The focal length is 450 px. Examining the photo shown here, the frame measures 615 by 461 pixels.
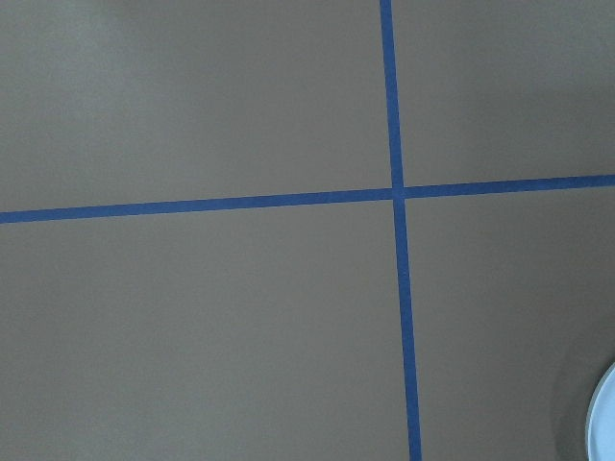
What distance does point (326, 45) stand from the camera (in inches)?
15.70

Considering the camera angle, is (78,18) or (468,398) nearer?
(468,398)

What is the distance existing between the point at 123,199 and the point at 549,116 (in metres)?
0.38

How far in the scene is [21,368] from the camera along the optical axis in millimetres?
403

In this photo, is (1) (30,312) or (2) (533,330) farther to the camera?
(1) (30,312)

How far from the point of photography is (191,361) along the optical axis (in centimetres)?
39.3

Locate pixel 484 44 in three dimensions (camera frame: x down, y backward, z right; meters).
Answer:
(-0.165, -0.390, 0.155)

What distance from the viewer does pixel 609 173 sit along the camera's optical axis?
378mm

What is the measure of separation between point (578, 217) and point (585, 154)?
55 millimetres

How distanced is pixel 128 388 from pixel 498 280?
0.34 m

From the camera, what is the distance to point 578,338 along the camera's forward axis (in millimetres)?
373

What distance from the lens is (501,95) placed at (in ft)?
1.27

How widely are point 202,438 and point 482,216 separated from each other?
31.1 cm

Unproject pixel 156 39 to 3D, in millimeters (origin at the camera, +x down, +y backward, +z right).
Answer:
(-177, -409, -139)

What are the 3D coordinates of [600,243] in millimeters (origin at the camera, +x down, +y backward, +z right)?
(9, -376, 247)

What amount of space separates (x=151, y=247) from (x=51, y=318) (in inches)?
4.43

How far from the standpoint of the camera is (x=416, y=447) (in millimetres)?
378

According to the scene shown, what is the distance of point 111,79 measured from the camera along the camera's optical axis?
0.41m

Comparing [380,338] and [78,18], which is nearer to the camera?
[380,338]

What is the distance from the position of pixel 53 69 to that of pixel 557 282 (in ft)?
1.61

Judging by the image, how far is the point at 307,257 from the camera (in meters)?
0.39
